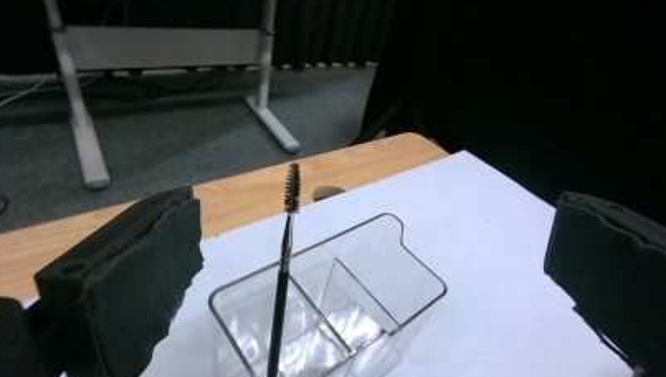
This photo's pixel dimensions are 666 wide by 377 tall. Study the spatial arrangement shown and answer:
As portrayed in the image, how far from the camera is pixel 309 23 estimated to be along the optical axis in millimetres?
2127

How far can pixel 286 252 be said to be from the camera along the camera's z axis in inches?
7.82

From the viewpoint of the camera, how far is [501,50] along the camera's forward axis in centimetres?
113.2

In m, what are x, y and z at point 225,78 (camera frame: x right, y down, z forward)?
(-0.606, -0.621, 2.037)

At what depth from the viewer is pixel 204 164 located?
1.42 metres

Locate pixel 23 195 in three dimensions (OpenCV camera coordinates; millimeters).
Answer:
(-972, 23, 1136)

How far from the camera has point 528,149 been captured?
112.9 cm

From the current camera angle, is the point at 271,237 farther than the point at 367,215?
No

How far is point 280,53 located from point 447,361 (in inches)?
84.77

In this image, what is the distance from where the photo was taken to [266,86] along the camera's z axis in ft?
5.59

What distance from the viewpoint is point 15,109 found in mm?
1453

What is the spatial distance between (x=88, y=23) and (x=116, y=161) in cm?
58.7

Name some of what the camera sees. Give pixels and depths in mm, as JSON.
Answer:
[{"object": "thin black spiral-tipped brush", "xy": [285, 255], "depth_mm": 195}]

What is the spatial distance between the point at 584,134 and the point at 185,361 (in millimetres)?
1121

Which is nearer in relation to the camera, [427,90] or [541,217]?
[541,217]

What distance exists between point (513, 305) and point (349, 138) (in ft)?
4.92

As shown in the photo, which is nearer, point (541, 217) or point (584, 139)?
point (541, 217)

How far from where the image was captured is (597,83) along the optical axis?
0.93 meters
